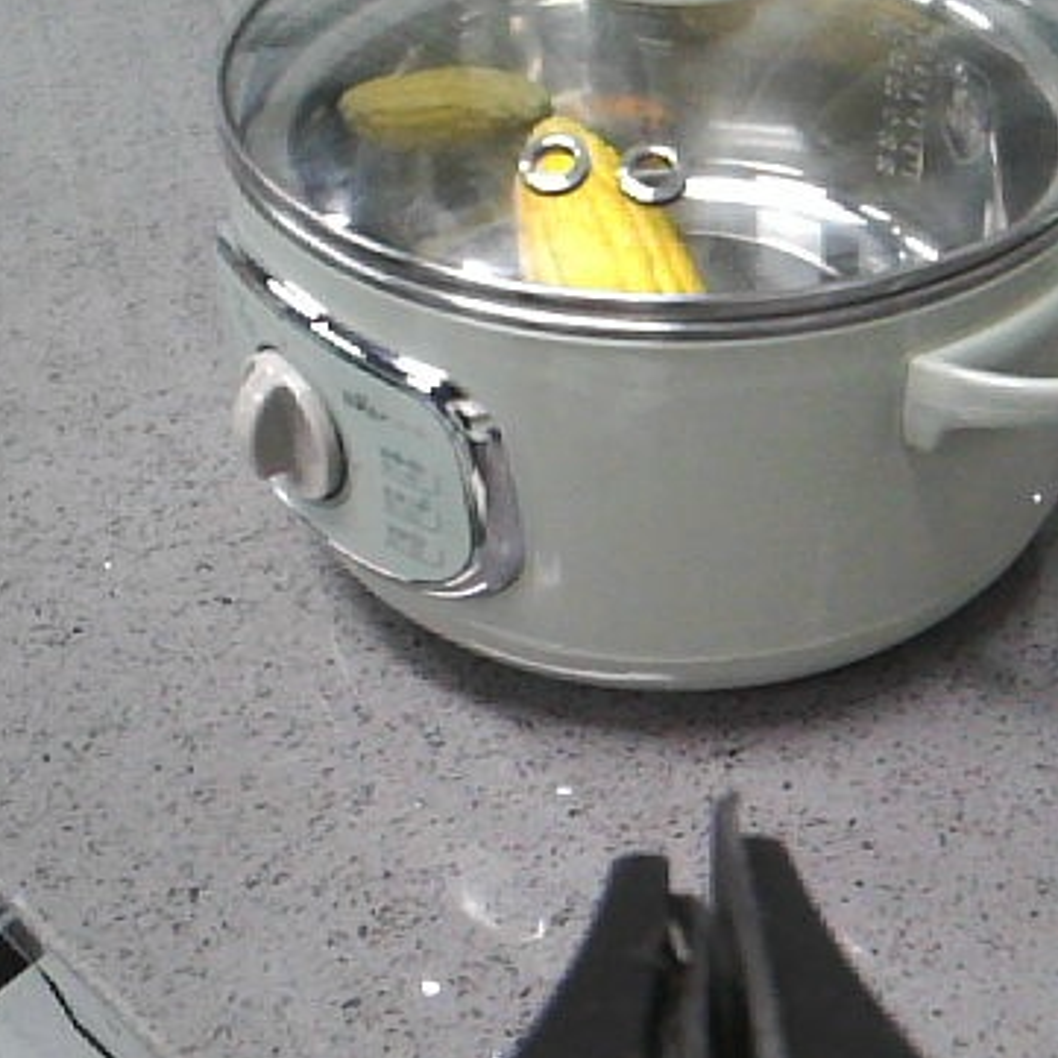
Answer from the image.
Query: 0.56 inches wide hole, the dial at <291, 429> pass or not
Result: No
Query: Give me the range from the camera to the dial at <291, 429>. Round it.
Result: 35 centimeters
